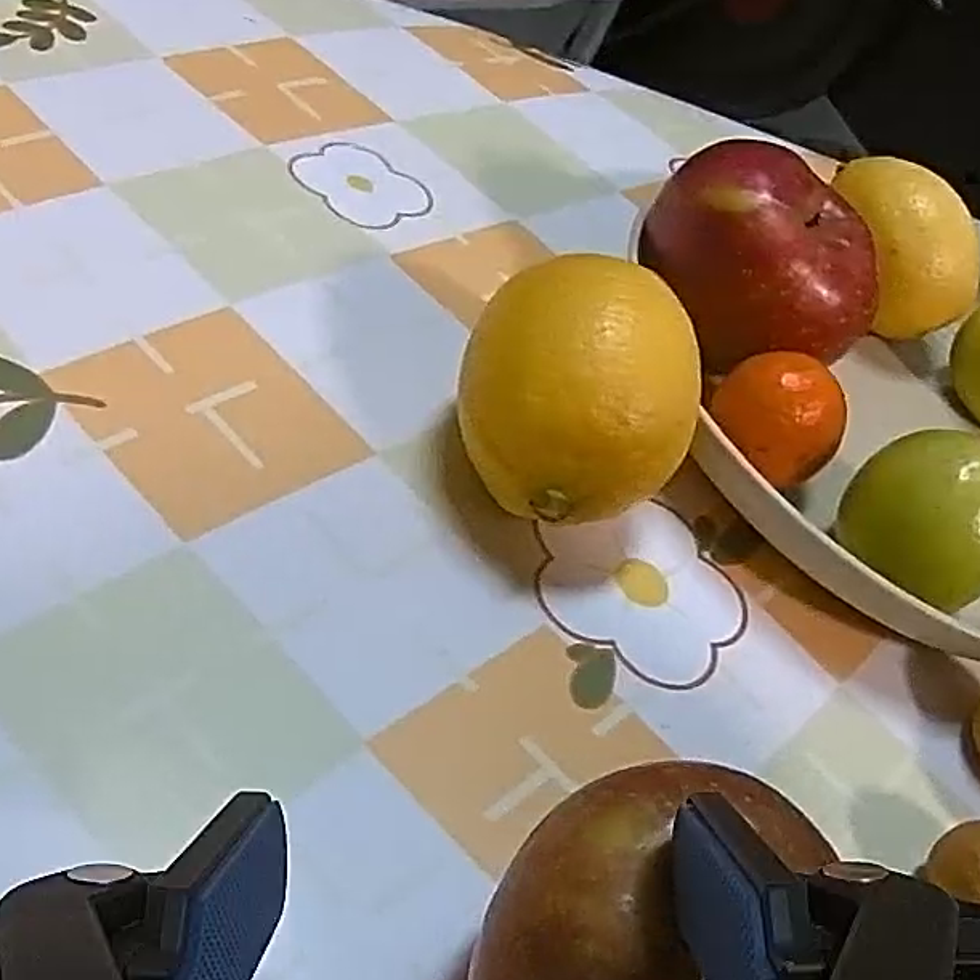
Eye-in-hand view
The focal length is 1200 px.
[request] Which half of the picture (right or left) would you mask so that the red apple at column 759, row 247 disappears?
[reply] right
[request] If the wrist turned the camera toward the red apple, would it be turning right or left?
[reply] right
